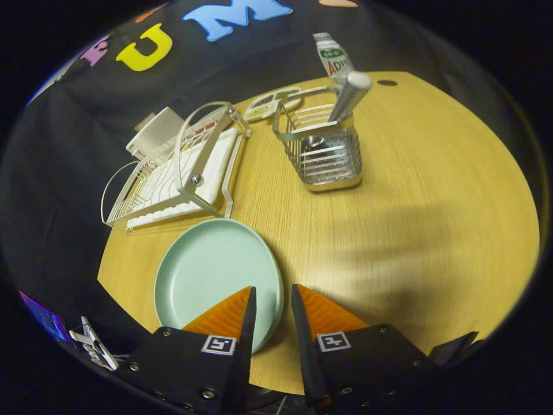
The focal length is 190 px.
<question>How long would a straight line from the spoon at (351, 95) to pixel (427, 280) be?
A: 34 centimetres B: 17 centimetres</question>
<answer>B</answer>
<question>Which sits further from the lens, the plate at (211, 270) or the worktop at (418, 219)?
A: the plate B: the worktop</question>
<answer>A</answer>
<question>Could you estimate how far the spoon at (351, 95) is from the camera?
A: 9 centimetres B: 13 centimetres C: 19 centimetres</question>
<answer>A</answer>
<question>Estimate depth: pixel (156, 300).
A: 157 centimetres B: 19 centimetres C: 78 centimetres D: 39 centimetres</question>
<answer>B</answer>
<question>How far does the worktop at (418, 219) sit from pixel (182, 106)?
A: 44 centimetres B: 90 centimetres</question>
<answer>B</answer>
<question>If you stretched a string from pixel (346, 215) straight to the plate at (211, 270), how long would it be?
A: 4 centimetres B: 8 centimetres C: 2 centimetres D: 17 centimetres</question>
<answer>D</answer>
